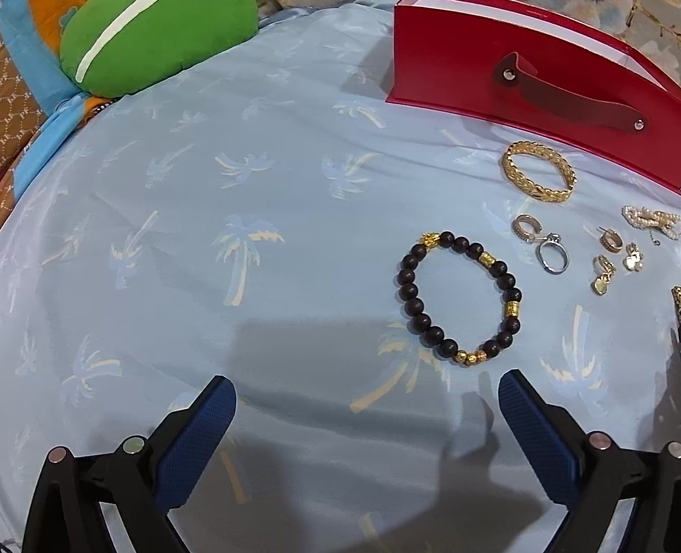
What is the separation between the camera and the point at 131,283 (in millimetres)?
165

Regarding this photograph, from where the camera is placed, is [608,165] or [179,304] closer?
[179,304]

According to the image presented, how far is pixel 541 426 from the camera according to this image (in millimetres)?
72

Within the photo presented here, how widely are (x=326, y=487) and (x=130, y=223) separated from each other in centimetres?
20.7

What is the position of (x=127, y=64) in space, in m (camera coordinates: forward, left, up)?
(0.327, 0.330, 0.319)

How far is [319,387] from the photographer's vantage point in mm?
127

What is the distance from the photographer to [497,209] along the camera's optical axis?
0.172 meters

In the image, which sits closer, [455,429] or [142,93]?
[455,429]

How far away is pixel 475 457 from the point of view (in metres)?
0.104

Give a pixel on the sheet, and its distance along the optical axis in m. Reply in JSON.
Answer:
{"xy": [155, 255], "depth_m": 0.175}

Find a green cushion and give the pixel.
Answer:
(155, 25)

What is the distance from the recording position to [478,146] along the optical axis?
20.9cm

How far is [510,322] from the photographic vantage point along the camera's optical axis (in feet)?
0.427

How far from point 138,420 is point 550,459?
0.543 ft

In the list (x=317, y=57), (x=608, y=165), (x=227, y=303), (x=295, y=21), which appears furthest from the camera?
(x=295, y=21)

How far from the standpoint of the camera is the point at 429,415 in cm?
11.7

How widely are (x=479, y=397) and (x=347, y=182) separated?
0.468 ft

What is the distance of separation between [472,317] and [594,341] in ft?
0.232

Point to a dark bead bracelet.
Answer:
[409, 287]

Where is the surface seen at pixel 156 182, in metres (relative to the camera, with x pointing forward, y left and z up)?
(0.216, 0.146, 0.073)
